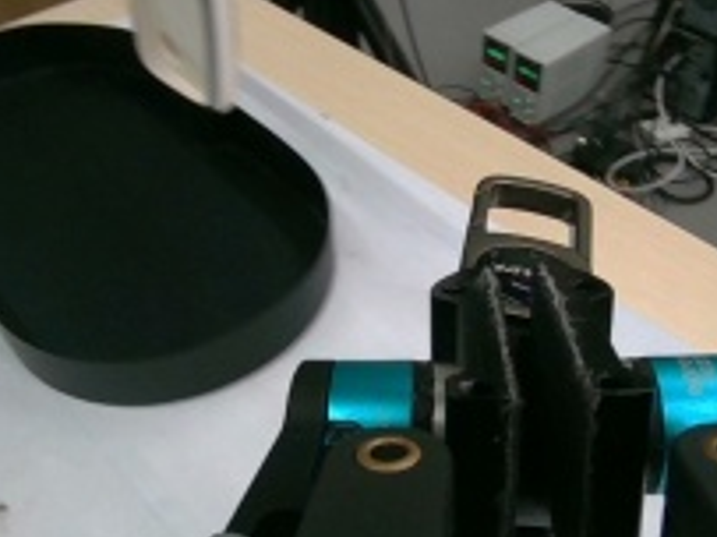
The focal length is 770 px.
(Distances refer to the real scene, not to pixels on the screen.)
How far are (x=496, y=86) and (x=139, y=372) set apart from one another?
1343 mm

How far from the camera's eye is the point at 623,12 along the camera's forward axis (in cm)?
187.1

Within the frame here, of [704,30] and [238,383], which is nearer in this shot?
[238,383]

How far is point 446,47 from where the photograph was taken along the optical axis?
70.45 inches

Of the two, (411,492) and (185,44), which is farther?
(185,44)

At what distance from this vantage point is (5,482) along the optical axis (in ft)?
0.974

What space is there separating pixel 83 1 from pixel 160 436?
0.434 m

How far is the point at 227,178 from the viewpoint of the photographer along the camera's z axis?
1.362ft

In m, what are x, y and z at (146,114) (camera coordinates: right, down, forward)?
(-0.122, -0.089, 0.465)

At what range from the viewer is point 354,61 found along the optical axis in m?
0.537

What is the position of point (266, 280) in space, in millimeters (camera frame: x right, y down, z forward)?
(-41, 6, 357)

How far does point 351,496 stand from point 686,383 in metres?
0.041

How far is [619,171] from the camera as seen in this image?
1.392 metres

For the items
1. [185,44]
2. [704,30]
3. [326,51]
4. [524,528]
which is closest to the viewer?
[524,528]

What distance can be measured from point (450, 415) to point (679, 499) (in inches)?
0.94

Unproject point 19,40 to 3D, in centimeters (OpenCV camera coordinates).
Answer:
(-20.4, -13.8, 49.2)

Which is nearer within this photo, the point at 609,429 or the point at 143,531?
the point at 609,429

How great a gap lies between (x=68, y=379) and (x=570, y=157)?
1.274 meters

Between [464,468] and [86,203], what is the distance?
368mm

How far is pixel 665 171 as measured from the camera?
1.386 meters

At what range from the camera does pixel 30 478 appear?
29.7cm

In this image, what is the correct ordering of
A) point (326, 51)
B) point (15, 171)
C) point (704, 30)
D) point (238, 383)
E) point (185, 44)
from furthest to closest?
point (704, 30) > point (326, 51) > point (15, 171) > point (238, 383) > point (185, 44)

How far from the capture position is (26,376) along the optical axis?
0.333 meters
